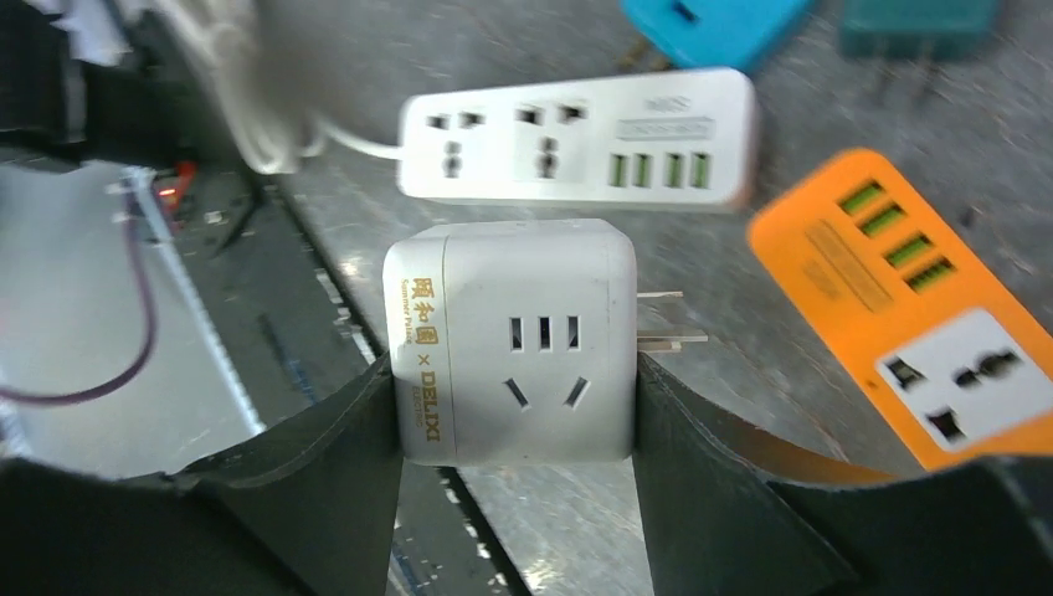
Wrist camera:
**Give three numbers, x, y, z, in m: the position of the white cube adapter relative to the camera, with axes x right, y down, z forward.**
(-0.006, 0.000, 0.117)

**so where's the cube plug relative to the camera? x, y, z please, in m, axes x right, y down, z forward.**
(-0.003, 0.013, 0.120)

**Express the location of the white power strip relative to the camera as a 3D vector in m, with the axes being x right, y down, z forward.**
(0.022, -0.069, 0.218)

